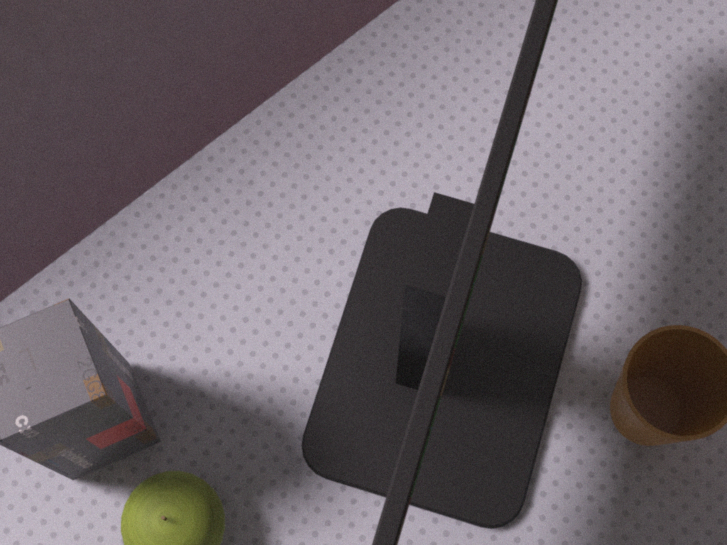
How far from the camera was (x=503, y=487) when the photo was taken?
870mm

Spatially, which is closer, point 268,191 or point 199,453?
point 199,453

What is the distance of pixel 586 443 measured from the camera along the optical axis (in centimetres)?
88.9

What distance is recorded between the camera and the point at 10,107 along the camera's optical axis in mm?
1165

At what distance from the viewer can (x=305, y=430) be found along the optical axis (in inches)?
34.80

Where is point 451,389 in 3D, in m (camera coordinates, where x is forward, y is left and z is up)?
(0.891, -0.066, -0.088)

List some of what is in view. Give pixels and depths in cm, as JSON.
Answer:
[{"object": "monitor", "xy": [486, 360], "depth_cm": 89.7}]

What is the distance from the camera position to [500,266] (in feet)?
3.012

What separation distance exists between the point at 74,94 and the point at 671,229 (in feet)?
2.079

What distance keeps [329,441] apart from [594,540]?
20.7cm

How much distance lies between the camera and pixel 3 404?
0.708 meters

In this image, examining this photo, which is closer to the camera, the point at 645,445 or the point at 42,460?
the point at 42,460

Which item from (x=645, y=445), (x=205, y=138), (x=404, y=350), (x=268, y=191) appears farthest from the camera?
(x=205, y=138)

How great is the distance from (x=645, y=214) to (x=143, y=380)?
41.3 centimetres

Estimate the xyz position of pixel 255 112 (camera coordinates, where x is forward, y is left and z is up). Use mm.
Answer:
(967, 88, 130)

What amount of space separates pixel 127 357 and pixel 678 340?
40.8cm

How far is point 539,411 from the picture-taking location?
886mm

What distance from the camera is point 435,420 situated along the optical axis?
88.4cm
